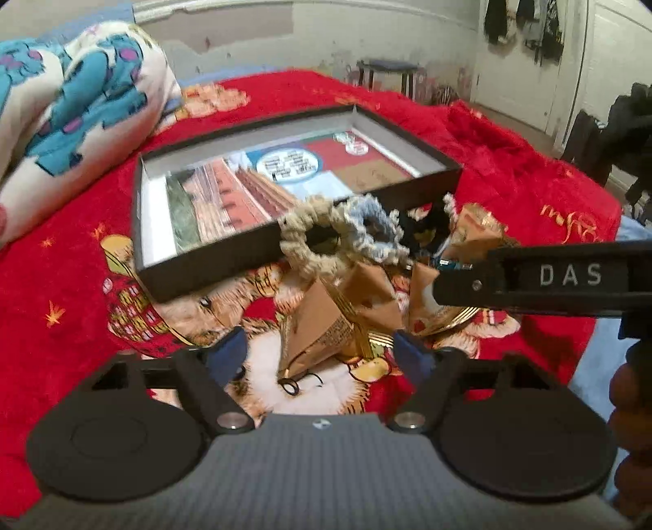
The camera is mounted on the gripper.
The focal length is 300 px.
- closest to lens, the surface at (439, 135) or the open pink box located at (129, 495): Open pink box not found
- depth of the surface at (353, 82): 1549 mm
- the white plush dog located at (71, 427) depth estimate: Not in this picture
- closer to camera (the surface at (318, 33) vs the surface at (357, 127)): The surface at (357, 127)
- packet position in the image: (326, 330)
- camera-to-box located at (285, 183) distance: 318 mm
